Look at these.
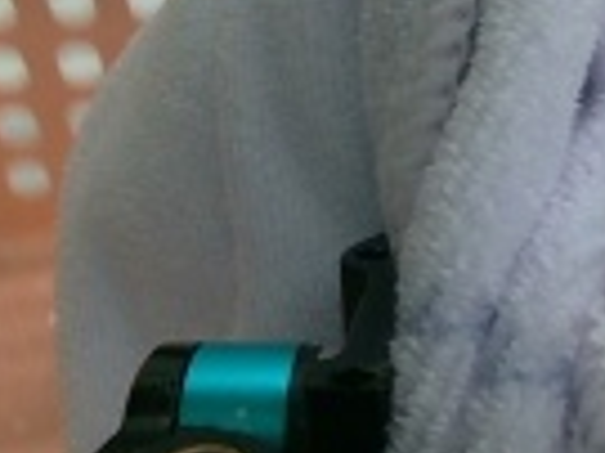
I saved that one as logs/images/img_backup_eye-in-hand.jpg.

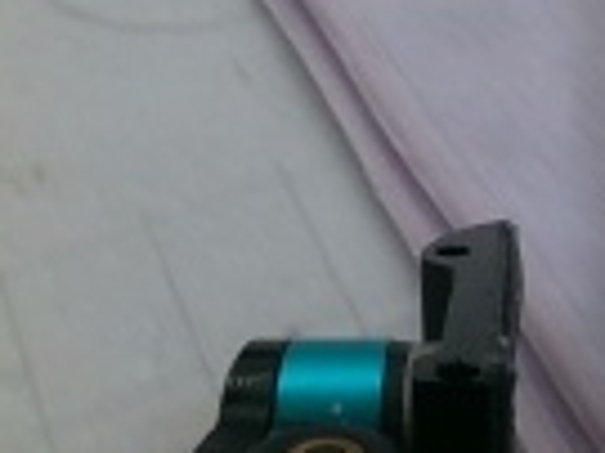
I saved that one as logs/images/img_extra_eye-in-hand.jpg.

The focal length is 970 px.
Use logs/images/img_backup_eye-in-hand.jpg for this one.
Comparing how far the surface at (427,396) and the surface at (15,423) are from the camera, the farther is the surface at (15,423).
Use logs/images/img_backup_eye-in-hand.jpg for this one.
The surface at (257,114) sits 103 mm from the camera.
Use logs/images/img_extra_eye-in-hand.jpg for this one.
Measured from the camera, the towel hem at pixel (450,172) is 142 mm away.
